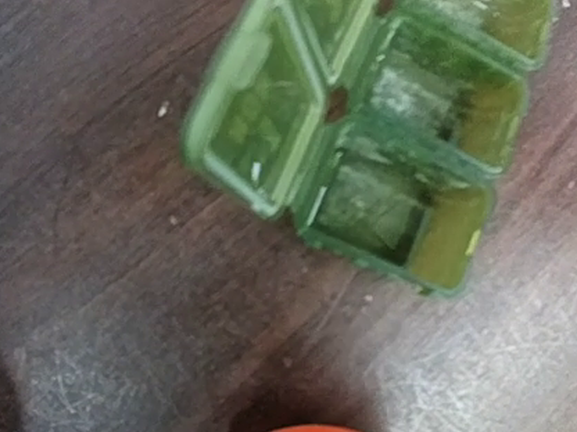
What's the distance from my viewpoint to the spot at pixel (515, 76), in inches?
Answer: 3.9 in
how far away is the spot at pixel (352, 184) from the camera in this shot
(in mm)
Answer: 115 mm
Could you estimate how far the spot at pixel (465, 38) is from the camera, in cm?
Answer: 9.9 cm
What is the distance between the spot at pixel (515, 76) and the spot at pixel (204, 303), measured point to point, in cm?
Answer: 9.3 cm
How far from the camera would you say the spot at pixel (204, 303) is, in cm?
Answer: 11.2 cm
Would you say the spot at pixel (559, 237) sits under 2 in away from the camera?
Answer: No
